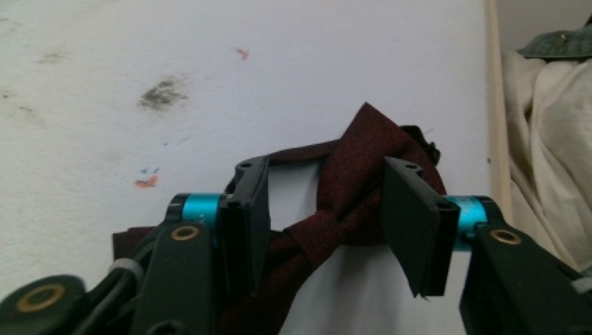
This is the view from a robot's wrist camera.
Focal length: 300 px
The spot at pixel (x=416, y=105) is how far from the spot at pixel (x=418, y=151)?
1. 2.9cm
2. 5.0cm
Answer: 2.
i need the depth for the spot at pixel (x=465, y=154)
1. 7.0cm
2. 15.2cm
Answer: 2.
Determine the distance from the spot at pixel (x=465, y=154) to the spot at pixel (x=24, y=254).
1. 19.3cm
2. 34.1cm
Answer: 1.
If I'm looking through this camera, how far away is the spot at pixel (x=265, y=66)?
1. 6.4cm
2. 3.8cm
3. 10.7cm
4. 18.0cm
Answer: 4.
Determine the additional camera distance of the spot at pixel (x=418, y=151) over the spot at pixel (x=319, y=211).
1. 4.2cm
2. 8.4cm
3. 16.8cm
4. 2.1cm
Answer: 4.
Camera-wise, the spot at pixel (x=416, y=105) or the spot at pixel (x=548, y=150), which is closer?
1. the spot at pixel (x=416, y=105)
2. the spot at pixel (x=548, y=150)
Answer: 1.
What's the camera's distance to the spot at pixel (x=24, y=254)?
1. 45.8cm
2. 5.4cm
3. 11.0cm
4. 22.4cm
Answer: 3.
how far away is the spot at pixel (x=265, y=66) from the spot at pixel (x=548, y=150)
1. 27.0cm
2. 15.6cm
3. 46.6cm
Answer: 1.
